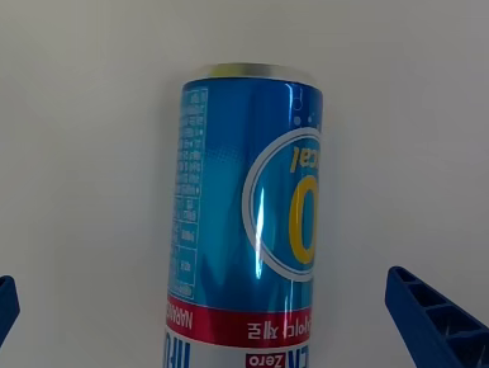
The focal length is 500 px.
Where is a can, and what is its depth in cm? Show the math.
Position in the image: (240, 289)
Endpoints: (170, 267), (311, 275)
Size in the image = √((311 − 170)² + (275 − 267)²) = 141 px
Real size ≈ 4.9 cm
Depth = focal length × real size / size in the image = 500 × 4.9 / 141 = 17.4 cm
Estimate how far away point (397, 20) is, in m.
0.214
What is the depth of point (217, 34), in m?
0.214
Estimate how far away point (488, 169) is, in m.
0.207
